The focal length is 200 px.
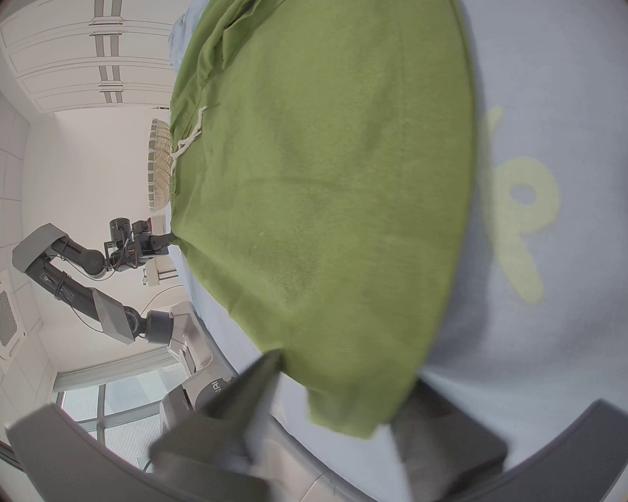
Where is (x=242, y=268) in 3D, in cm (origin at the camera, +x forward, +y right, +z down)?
(16.6, -6.2, 1.5)

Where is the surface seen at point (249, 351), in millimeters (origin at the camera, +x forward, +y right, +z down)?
(188, -67, 104)

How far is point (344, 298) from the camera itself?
9.8cm

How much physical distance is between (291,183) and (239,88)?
14.9 centimetres

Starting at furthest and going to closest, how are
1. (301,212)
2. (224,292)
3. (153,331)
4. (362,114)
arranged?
(153,331)
(224,292)
(301,212)
(362,114)

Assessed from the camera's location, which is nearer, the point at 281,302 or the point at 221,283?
the point at 281,302

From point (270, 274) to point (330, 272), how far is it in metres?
0.055

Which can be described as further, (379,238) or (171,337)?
(171,337)

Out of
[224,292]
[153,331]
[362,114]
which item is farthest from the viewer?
[153,331]

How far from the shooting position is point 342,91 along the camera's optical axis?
89mm

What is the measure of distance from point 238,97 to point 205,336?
0.391 meters

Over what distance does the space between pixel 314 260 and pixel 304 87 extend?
0.111 meters

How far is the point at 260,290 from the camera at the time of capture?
15.2cm

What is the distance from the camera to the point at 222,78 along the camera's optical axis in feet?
0.642

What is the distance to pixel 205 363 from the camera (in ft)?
0.913

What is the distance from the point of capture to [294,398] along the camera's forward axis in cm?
13.3

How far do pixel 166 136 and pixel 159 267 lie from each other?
10.699ft

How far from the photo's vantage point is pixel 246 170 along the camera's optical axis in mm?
158

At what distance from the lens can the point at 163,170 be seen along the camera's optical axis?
0.410 m

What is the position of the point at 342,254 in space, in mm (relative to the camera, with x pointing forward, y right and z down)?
(97, 14, 2)

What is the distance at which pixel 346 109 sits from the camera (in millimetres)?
89

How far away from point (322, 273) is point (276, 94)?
13.3cm

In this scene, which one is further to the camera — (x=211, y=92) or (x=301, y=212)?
(x=211, y=92)
